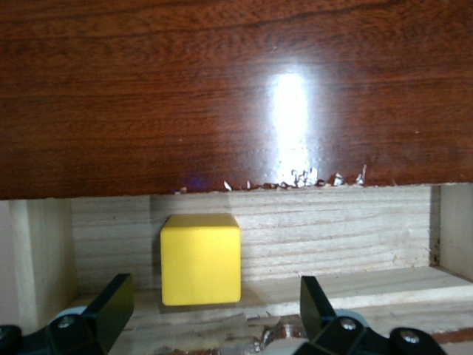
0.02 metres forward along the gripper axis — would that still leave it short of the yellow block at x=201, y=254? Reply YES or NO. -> NO
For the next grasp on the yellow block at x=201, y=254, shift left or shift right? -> left
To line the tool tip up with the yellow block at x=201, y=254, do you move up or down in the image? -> up
